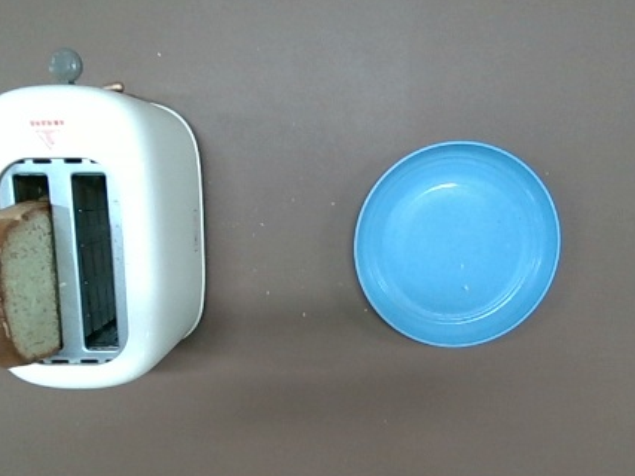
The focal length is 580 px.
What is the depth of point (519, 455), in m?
0.61
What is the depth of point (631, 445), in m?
0.61
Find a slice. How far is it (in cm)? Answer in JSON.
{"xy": [12, 275], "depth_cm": 36.3}
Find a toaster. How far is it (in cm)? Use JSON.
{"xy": [109, 156], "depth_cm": 40.0}
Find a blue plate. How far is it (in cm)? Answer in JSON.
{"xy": [458, 225], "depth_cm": 56.5}
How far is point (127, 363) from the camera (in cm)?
42.5
